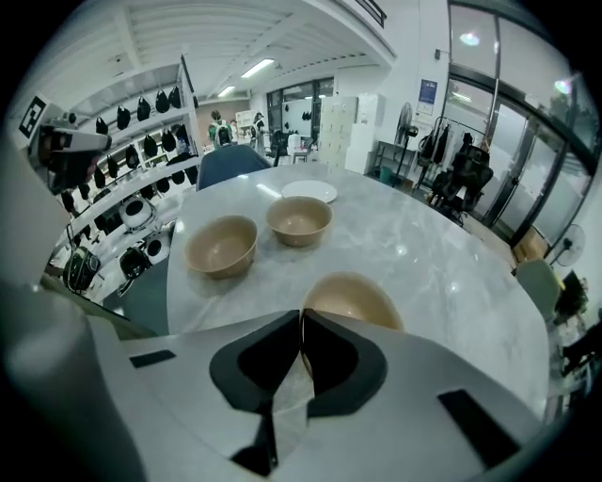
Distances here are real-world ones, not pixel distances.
The spot at (x=309, y=282) and the spot at (x=224, y=202) sit about 33.2cm from each other.
The spot at (x=187, y=170) appears at a camera distance of 143.0cm.
The spot at (x=309, y=282) sits 19.8cm from the camera.
Straight-line distance, the spot at (x=187, y=170) to the spot at (x=394, y=202): 218.0cm.
